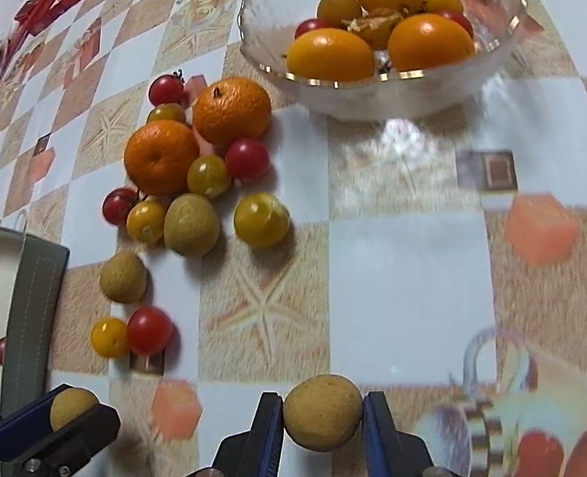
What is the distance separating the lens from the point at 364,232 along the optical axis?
0.154m

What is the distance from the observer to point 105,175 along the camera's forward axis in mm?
232

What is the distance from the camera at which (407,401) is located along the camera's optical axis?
0.416 ft

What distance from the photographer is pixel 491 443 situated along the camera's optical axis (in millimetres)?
110

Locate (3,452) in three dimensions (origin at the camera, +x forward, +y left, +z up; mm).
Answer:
(117, 135, -87)

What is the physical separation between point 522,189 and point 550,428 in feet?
0.303

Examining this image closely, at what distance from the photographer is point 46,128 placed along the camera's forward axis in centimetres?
30.1

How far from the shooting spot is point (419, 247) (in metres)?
0.143

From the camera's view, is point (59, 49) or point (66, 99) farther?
point (59, 49)

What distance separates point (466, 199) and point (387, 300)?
0.169 feet

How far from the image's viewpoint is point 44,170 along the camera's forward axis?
0.276m

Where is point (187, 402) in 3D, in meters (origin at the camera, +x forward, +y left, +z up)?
(0.162, 0.050, -0.074)

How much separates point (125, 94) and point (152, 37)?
5.9 cm

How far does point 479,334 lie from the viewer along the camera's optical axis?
4.91 inches

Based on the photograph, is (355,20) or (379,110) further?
(355,20)

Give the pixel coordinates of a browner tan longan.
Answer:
[322, 414]

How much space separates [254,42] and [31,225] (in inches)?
9.03

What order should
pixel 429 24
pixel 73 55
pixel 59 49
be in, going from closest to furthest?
pixel 429 24, pixel 73 55, pixel 59 49
